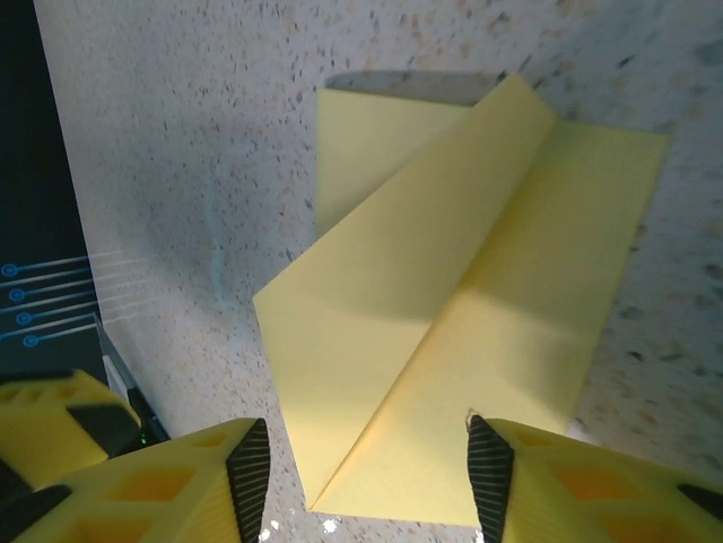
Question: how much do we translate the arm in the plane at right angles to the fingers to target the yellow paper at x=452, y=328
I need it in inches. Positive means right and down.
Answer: (0.9, -0.3)

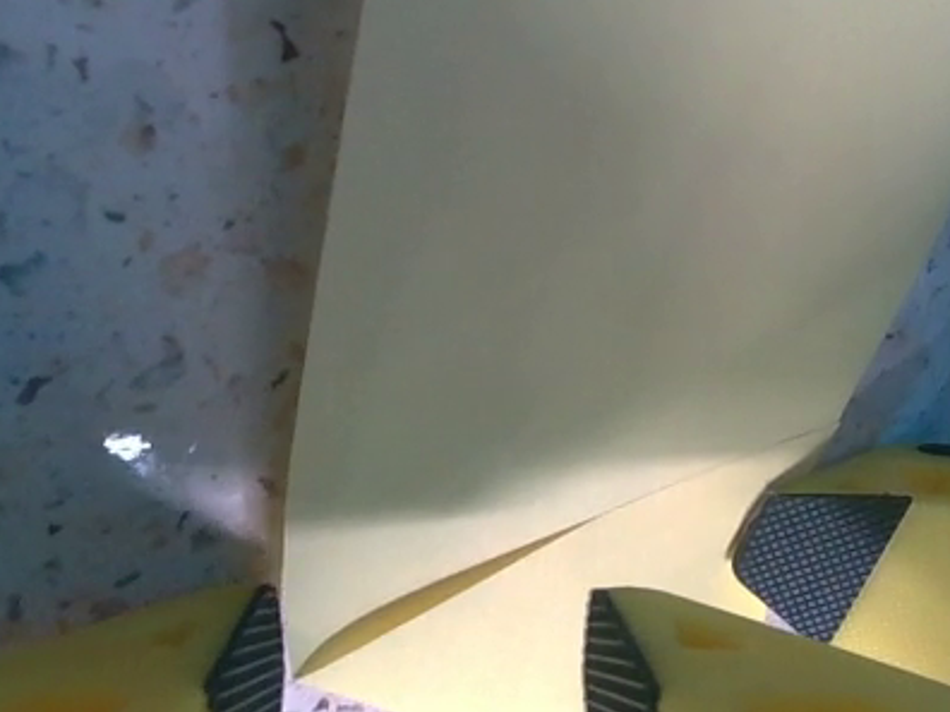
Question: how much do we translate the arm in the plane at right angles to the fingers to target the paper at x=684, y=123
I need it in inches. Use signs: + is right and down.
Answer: (1.0, -1.7)

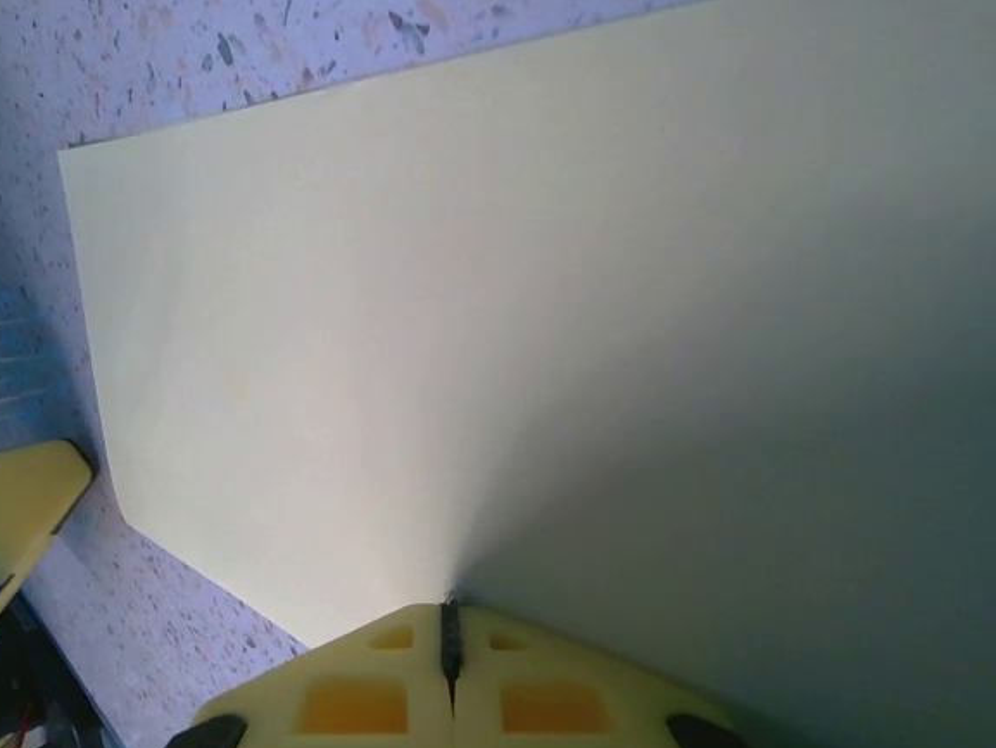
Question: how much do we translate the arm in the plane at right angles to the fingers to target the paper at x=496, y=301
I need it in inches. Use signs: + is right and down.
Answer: (0.2, -1.9)

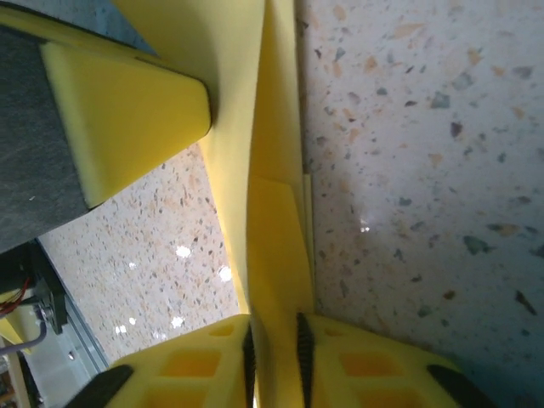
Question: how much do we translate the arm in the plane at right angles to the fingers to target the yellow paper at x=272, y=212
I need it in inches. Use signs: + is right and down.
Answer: (-0.1, -1.3)

